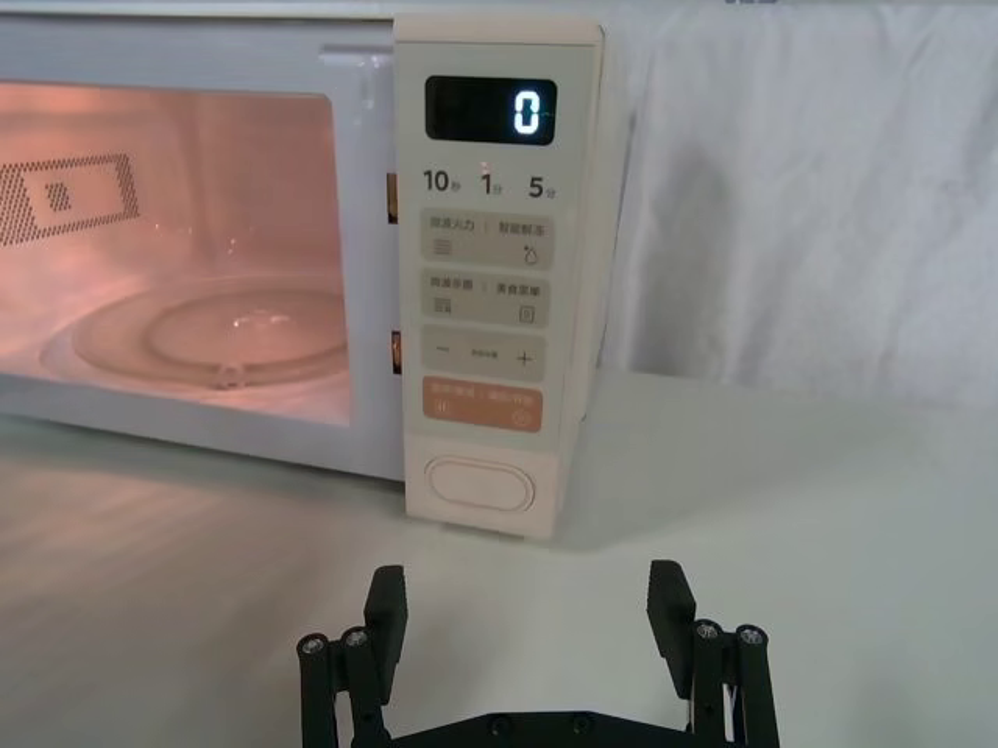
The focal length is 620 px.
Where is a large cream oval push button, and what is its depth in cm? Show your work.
Pixel: (465, 482)
Endpoints: (428, 476), (533, 491)
Size in the image = √((533 − 428)² + (491 − 476)²) = 106 px
True size ≈ 5.5 cm
Depth = focal length × true size / size in the image = 620 × 5.5 / 106 = 32.2 cm
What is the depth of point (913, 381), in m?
0.589
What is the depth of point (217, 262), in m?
0.640
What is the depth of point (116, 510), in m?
0.347
